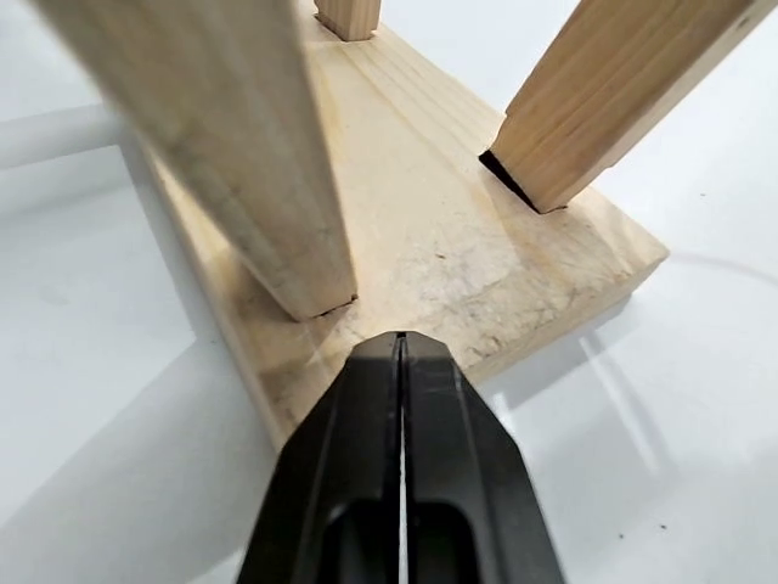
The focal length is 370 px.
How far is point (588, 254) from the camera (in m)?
0.127
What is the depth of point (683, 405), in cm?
12.4
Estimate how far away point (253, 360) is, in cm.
9.5
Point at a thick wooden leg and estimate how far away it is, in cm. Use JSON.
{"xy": [207, 73], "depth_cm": 4.4}
